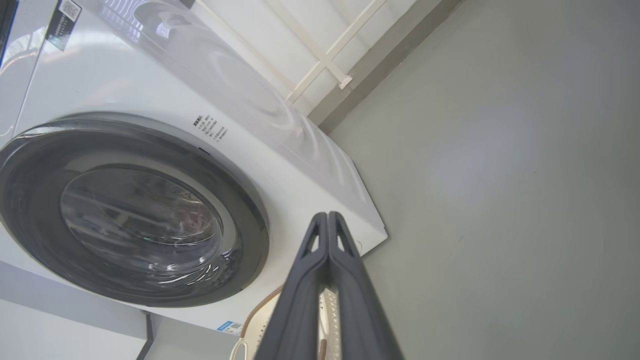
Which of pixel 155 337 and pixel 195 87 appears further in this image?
pixel 155 337

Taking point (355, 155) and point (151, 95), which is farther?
point (355, 155)

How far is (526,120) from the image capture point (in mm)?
486

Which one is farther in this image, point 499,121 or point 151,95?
point 499,121

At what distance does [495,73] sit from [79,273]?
1.050 m

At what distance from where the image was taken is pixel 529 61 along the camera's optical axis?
552 mm

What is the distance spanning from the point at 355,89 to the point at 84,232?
3.131 feet

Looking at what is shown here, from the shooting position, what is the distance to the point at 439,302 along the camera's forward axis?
1.405 ft

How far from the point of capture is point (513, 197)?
1.414 feet

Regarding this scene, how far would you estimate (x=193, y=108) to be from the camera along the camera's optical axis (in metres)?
0.348

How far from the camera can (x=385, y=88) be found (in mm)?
999

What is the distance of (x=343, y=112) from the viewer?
3.539 ft

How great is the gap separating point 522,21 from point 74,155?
3.364 feet

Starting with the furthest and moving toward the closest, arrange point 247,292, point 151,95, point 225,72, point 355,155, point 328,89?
1. point 328,89
2. point 355,155
3. point 247,292
4. point 225,72
5. point 151,95

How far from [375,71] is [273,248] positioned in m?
0.818

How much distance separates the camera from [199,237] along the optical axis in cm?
51.5

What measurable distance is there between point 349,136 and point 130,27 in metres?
0.783

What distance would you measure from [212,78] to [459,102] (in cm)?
60.6

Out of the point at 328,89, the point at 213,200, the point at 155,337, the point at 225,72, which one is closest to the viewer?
the point at 213,200

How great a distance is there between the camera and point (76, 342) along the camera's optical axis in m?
1.225

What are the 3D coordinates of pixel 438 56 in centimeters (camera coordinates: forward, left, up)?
(84.2, -41.4, 42.0)

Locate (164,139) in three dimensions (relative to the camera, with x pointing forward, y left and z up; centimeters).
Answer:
(33.9, 21.4, 5.3)

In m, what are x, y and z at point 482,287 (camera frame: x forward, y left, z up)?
(0.393, -0.265, -0.178)
